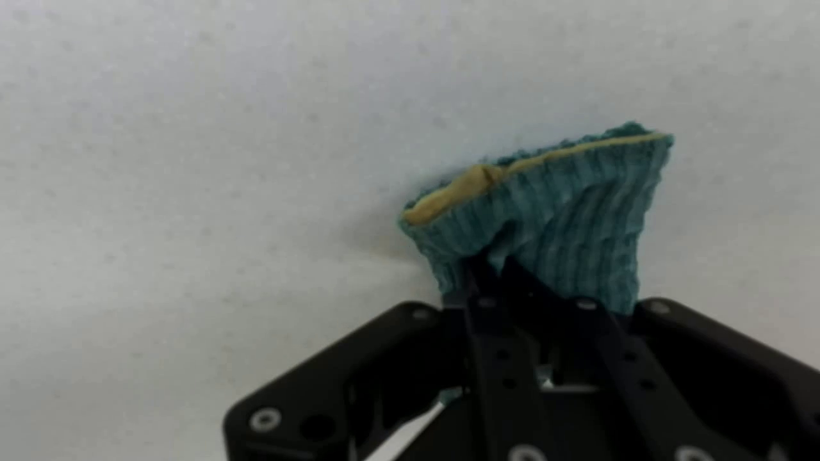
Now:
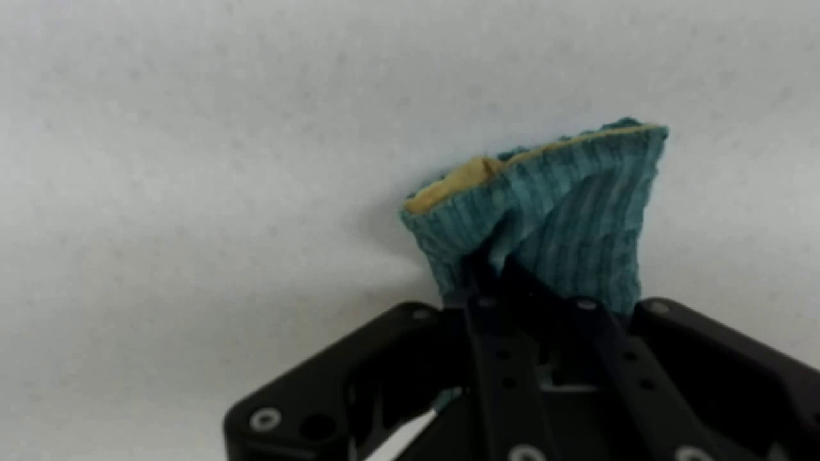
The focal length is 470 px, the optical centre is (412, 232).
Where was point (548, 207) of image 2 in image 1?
moved
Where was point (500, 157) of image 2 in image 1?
moved
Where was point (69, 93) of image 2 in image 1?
out of view
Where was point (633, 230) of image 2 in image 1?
moved
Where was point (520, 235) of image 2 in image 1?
moved
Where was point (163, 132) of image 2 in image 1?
out of view
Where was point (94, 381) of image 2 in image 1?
[31, 96]
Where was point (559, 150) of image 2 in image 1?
moved
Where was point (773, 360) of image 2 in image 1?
on the gripper
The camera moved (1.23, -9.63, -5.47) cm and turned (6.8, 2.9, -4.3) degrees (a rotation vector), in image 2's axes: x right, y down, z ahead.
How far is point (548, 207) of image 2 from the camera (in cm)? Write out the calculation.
Match in image 1: it moved, so can't triangulate
Estimated depth ≈ 13.9 cm
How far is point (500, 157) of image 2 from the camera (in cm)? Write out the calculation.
Match in image 1: it moved, so can't triangulate
Estimated depth ≈ 15.1 cm
